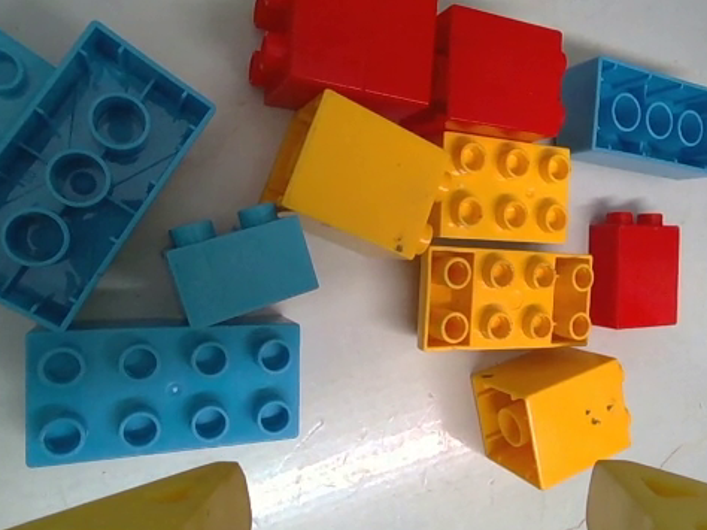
The blue brick at (637, 118) is at a depth of 20.2 centimeters.
The small red cube at (634, 253) is at a depth of 21.3 centimeters.
For alignment with the small red cube at (634, 253), the direction of travel is right.
Relative to where the gripper currently aims, the blue brick at (637, 118) lies 7.7 centimeters right and 3.3 centimeters up.
